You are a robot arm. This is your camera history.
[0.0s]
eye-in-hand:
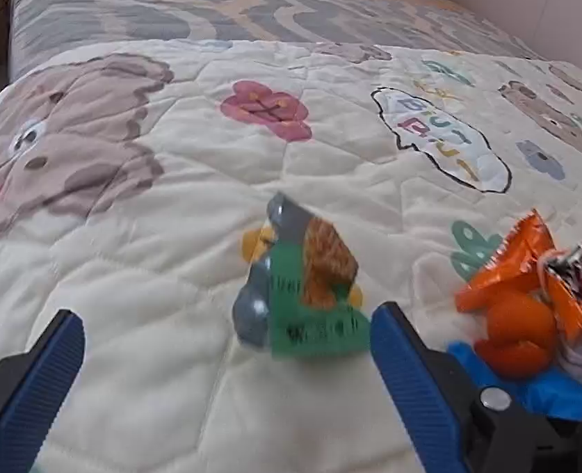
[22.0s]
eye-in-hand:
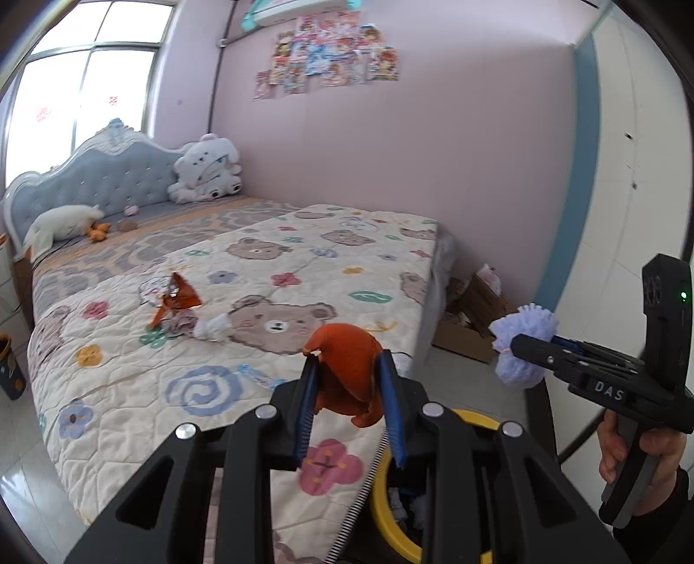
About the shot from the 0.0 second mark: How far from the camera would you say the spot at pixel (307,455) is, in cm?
15.3 centimeters.
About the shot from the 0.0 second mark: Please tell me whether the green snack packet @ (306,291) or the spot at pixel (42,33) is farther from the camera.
The spot at pixel (42,33).
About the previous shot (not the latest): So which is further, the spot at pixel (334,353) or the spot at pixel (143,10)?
The spot at pixel (143,10).
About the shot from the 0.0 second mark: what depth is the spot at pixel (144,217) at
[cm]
22.4 centimeters.
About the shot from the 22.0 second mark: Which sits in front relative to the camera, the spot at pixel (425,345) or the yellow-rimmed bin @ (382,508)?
The yellow-rimmed bin @ (382,508).
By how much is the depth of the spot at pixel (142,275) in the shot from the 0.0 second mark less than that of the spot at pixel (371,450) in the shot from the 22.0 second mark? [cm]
10.5 centimeters.
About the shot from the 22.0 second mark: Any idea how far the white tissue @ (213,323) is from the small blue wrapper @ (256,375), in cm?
13.0 centimeters.
